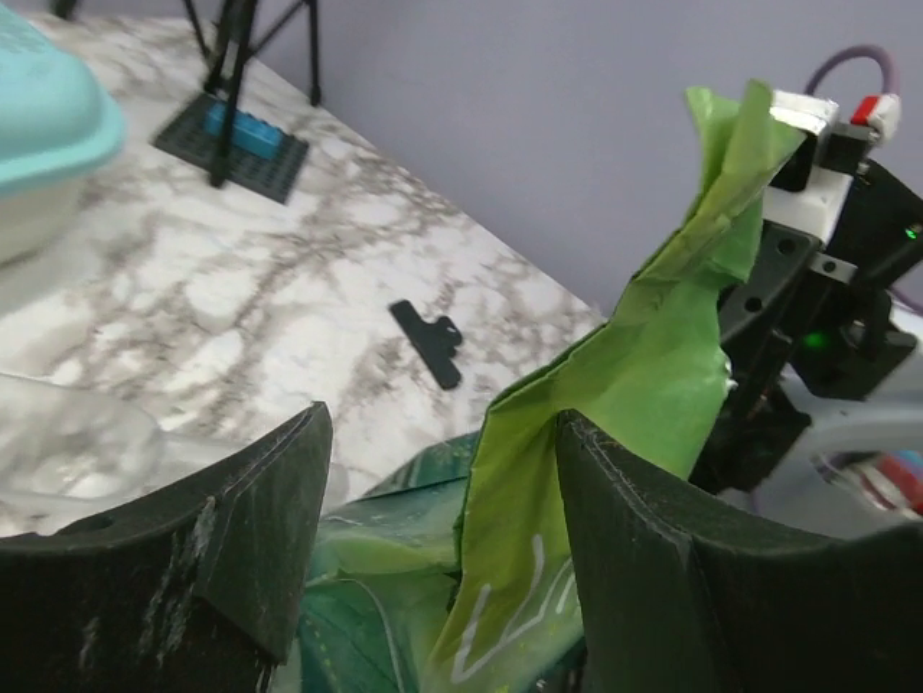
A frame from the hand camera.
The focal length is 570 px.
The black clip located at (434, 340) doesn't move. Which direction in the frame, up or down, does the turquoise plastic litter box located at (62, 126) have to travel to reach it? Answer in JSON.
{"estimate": "down"}
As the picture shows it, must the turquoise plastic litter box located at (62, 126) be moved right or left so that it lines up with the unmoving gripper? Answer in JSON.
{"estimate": "right"}
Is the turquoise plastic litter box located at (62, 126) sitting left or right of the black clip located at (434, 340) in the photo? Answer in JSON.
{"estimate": "left"}
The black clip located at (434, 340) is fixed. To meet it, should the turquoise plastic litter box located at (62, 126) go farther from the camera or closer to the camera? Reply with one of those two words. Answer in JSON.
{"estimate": "farther"}
